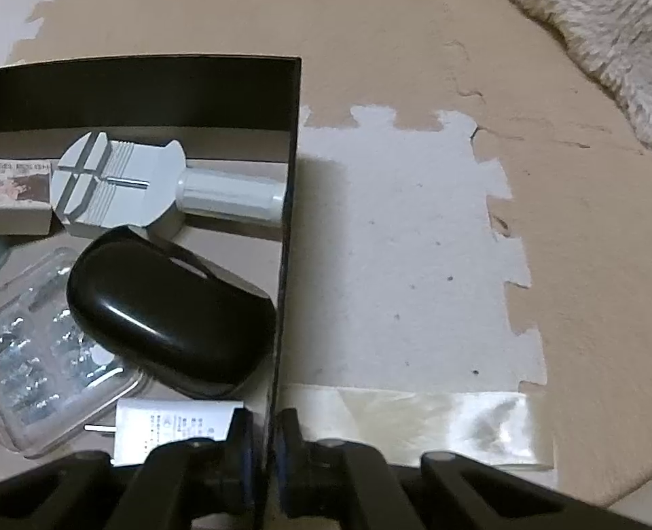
Q: dist the black box @ [95, 95] to the point at [411, 223] (centimetres)? Just the number.
A: 15.6
Q: Between the point at [411, 223] and the black box @ [95, 95], which is nearer the lens?
A: black box @ [95, 95]
Q: Need to know the nearer one: the point at [31, 49] or the point at [555, 375].
A: point at [555, 375]
